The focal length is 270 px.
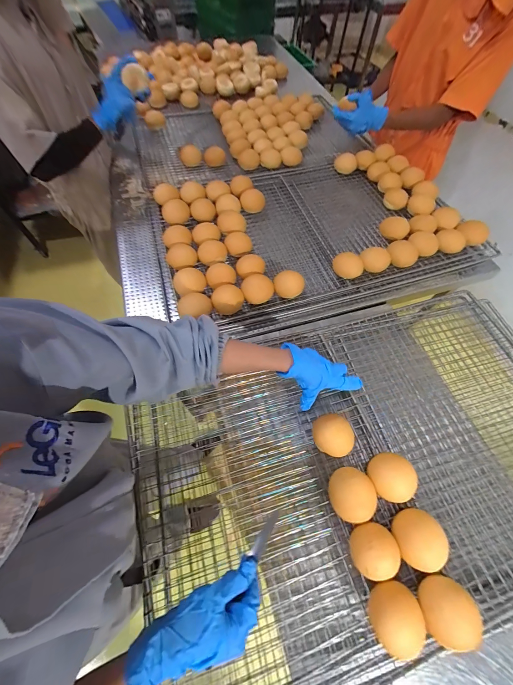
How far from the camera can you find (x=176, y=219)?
2.814ft

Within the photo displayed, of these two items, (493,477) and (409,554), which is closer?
(409,554)

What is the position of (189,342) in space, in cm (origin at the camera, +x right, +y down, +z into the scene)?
(-9.6, 0.0, 38.7)

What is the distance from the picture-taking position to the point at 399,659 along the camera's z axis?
1.214 feet

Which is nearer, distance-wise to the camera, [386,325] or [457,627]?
[457,627]

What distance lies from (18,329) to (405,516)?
22.81 inches

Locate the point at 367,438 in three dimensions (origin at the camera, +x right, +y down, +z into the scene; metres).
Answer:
(0.223, 0.192, 0.538)

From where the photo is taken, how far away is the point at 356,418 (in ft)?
1.796

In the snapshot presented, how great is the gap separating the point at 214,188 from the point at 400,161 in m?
0.642

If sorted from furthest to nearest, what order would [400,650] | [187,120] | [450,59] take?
[187,120], [450,59], [400,650]

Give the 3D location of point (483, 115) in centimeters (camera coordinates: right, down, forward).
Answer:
(102.9, -102.6, 121.4)

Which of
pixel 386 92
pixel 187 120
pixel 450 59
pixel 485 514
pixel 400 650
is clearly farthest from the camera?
pixel 187 120

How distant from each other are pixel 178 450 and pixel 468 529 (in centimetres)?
53.6

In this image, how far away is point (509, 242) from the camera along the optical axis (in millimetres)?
1310

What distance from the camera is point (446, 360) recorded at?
2.082 ft

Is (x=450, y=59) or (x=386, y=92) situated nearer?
(x=450, y=59)

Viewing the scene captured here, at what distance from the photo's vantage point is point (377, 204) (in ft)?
2.889

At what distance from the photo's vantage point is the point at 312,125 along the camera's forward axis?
3.546 ft

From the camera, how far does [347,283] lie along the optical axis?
0.706 m

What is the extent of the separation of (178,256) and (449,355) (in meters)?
0.719

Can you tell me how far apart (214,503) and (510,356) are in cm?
74.4

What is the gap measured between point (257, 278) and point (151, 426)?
403 millimetres

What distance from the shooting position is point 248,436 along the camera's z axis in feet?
1.738
